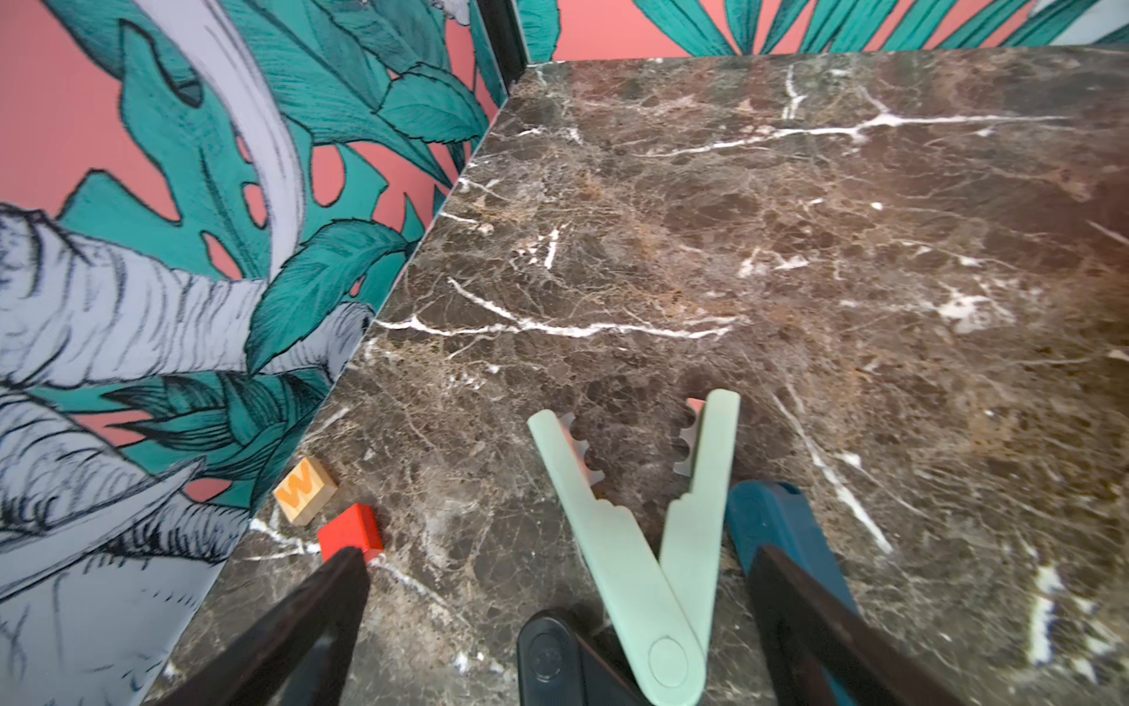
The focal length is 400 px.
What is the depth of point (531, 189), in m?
0.37
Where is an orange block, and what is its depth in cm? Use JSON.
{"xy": [305, 491], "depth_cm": 26.5}
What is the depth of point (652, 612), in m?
0.18
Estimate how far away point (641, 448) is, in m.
0.24
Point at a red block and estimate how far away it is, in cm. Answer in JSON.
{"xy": [351, 532], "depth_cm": 24.3}
